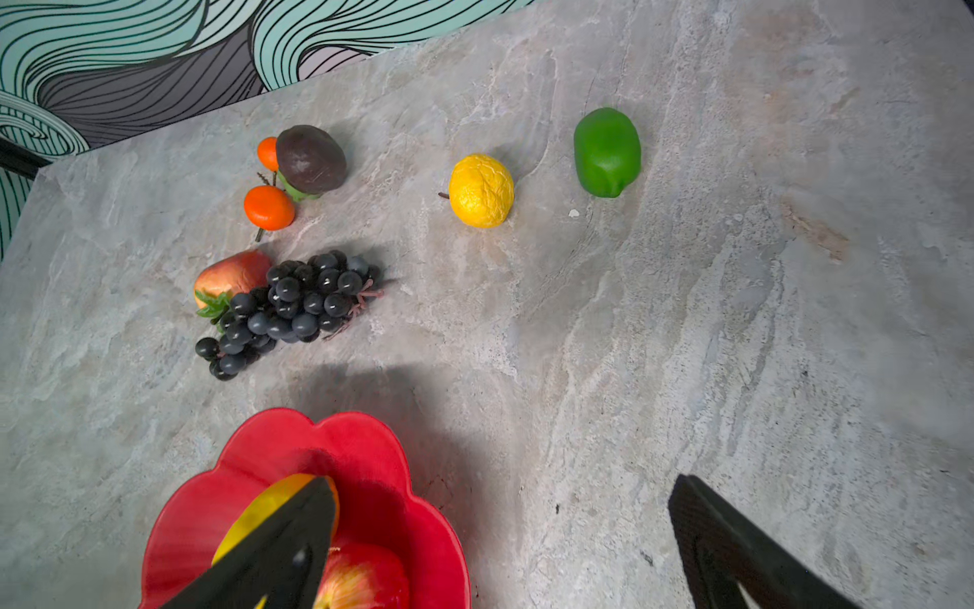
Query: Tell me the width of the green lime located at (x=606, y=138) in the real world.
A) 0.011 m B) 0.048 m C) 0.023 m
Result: B) 0.048 m
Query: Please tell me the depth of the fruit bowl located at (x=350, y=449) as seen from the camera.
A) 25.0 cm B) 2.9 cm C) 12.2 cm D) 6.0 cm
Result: A) 25.0 cm
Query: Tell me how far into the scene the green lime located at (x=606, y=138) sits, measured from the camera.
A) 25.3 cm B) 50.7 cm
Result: A) 25.3 cm
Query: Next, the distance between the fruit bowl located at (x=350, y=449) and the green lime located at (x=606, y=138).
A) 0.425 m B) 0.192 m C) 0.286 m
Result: C) 0.286 m
